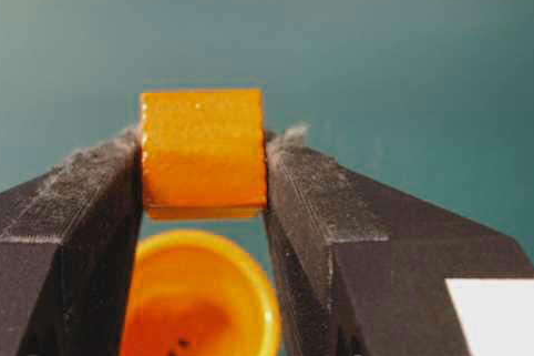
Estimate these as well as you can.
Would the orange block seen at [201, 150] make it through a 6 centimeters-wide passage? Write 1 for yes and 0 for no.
1

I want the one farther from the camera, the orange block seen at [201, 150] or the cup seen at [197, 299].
Measured from the camera, the farther of the orange block seen at [201, 150] and the cup seen at [197, 299] is the cup.

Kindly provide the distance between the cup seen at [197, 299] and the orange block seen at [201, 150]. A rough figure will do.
In the real scene, the cup seen at [197, 299] and the orange block seen at [201, 150] are separated by 15 centimeters, point to point.

